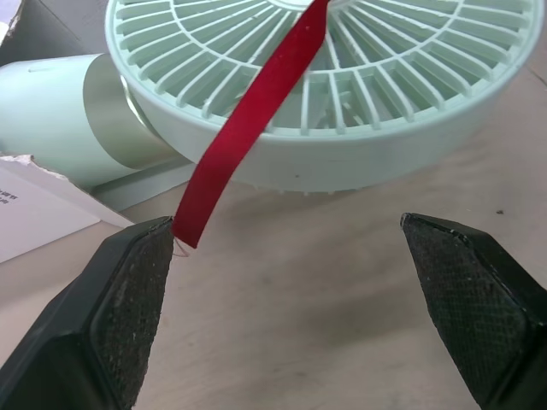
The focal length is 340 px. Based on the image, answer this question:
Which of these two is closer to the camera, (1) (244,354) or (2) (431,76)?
(2) (431,76)

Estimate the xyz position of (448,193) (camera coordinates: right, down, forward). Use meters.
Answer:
(0.074, -0.005, 0.141)

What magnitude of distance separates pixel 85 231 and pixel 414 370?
19.8cm

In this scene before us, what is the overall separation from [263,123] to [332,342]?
9.1 cm

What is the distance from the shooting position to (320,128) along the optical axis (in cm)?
8.3

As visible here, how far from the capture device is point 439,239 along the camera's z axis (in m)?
0.08

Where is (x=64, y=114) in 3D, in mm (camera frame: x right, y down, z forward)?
(-99, -43, 160)

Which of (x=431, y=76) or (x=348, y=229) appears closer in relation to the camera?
(x=431, y=76)

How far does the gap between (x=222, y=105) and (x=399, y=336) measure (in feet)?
0.33

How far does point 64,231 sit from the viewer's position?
0.21m

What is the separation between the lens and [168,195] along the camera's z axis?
8.07 inches

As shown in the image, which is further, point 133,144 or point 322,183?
point 133,144

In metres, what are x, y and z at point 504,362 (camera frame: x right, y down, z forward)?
(0.043, 0.029, 0.062)

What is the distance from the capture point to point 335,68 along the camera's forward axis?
0.281ft

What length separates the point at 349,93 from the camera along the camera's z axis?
0.09 meters

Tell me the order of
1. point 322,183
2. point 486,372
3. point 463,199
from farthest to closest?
1. point 463,199
2. point 322,183
3. point 486,372

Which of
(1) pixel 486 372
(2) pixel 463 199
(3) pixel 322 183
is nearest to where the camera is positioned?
(1) pixel 486 372

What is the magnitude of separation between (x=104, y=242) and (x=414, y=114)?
76 mm

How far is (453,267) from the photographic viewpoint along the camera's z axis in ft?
0.25

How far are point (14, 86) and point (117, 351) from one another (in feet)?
0.55

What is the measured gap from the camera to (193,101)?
0.308 feet

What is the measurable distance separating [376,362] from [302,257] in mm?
51

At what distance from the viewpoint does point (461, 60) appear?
8.7 cm
